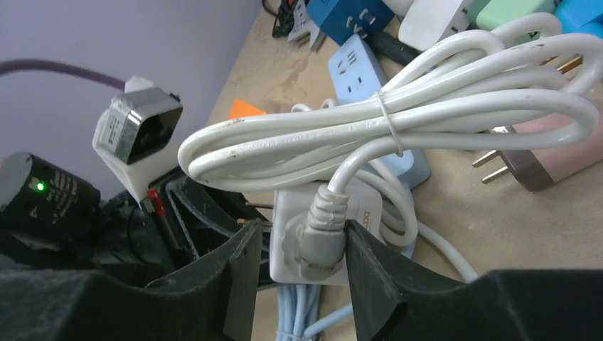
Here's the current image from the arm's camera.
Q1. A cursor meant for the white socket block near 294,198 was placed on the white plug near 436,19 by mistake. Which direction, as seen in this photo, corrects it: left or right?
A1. Left.

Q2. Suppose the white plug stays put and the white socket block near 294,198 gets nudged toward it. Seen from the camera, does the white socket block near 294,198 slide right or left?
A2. Right.

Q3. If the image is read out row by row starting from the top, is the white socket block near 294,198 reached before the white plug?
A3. No.

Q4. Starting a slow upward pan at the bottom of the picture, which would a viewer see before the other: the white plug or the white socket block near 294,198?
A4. The white socket block.

